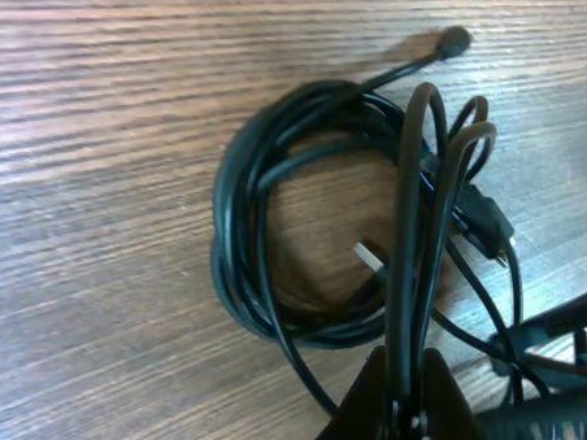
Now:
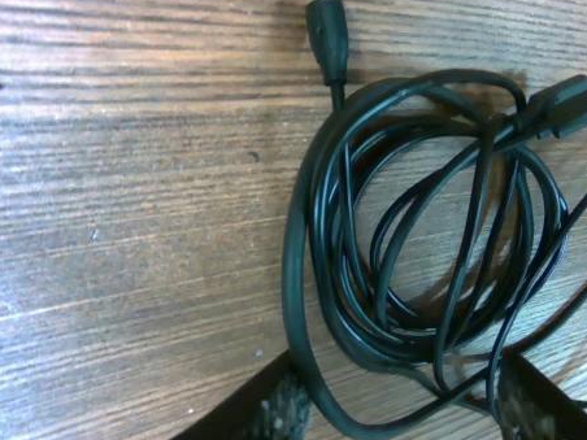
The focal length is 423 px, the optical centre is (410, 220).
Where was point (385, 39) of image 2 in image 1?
[125, 91]
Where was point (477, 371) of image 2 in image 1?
hidden
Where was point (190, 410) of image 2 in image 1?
out of view
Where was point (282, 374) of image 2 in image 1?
on the gripper
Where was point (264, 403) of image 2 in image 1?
on the gripper
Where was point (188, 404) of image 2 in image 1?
out of view
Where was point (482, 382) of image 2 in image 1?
hidden
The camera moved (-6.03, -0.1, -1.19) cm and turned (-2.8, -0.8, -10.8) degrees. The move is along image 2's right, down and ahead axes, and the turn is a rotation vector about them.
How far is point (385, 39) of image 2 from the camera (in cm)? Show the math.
Match in image 1: (125, 91)
Lens distortion: small
Corrected for the turn = (125, 91) rotated by (2.8, 0.8, 10.8) degrees = (159, 18)
Disparity in x = 159 - 385 = -226 px
Pixels from centre = 159 - 410 = -251 px
Depth = (focal length * move right - pixels from centre * move ahead) / disparity = (423 * (-6.03) - (-251) * (-1.19)) / (-226) = (-2550.69 - 298.69) / (-226) = -2849.38 / (-226) = 12.6 cm
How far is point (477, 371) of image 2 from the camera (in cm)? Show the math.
Match in image 1: hidden, so can't triangulate
Estimated depth ≈ 19.2 cm
